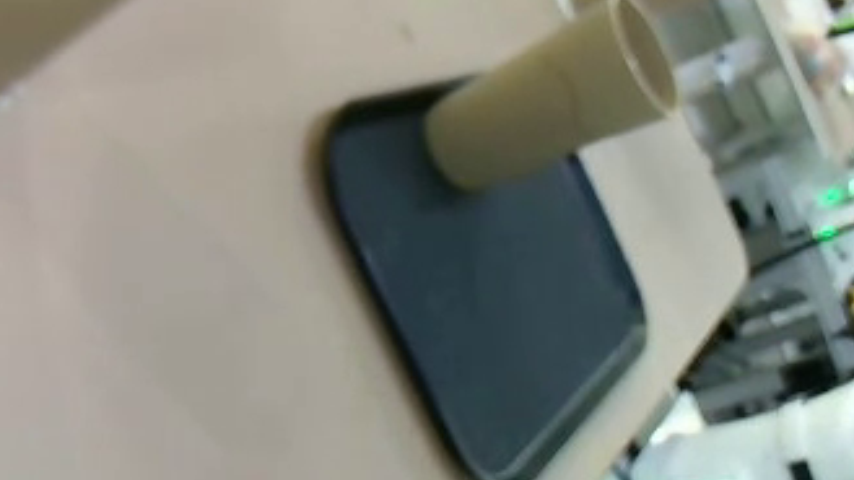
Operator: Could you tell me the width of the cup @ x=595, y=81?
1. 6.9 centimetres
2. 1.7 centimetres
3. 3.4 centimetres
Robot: 1
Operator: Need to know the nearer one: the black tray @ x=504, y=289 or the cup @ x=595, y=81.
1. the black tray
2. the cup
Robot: 2
